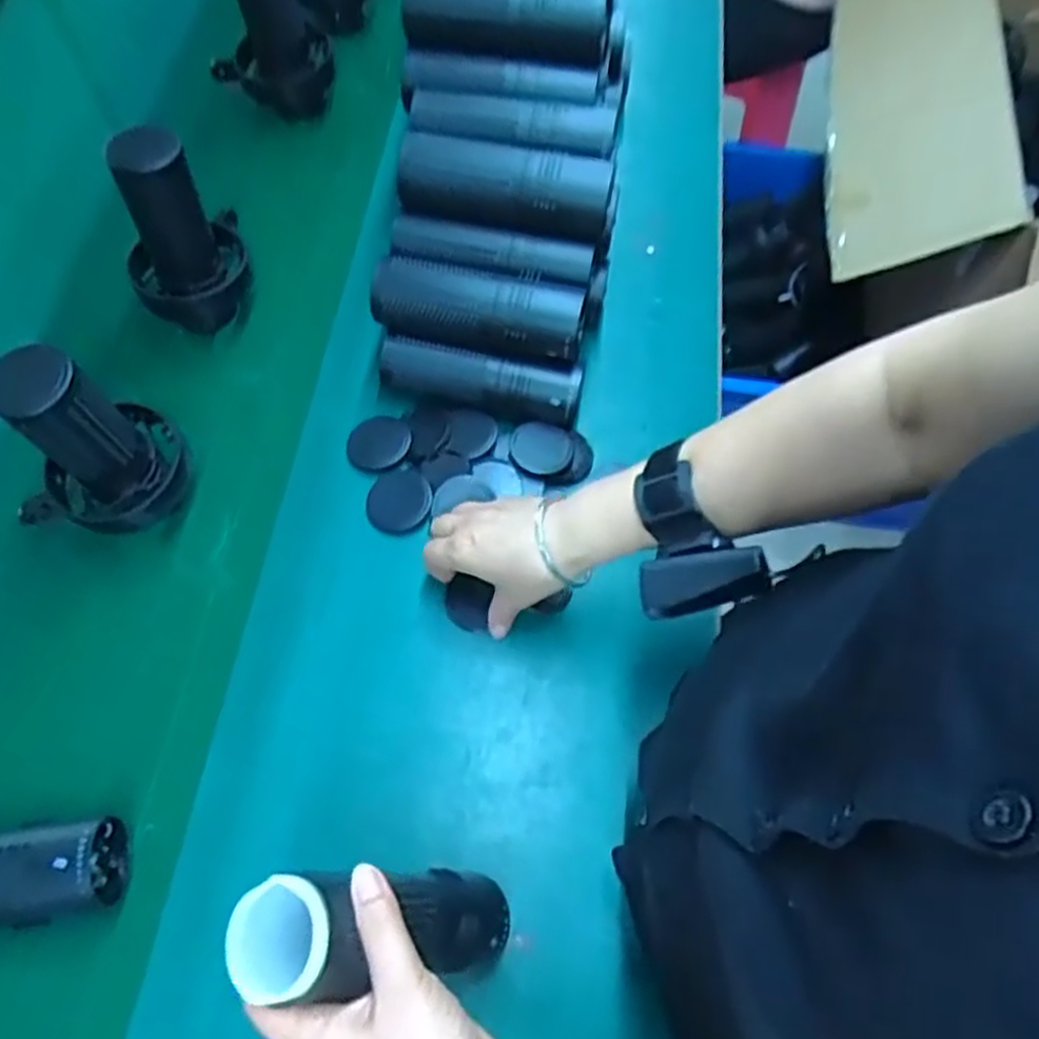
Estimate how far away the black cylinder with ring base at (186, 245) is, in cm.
64.8
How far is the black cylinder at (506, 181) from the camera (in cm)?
60.7
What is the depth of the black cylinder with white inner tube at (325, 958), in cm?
41.2
